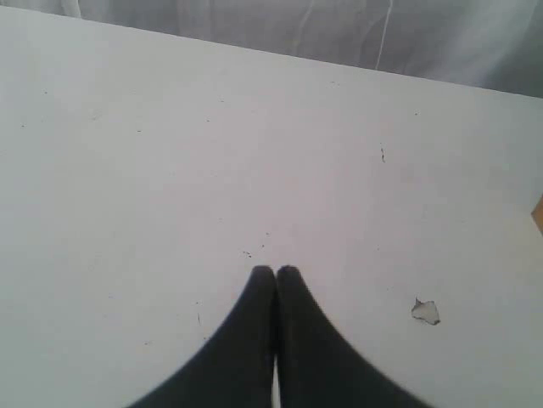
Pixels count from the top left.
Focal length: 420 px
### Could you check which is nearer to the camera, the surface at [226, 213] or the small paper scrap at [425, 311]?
the small paper scrap at [425, 311]

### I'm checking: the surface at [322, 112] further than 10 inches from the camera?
yes

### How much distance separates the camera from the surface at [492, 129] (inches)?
roughly 22.3 inches

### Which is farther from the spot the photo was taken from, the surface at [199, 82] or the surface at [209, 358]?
the surface at [199, 82]

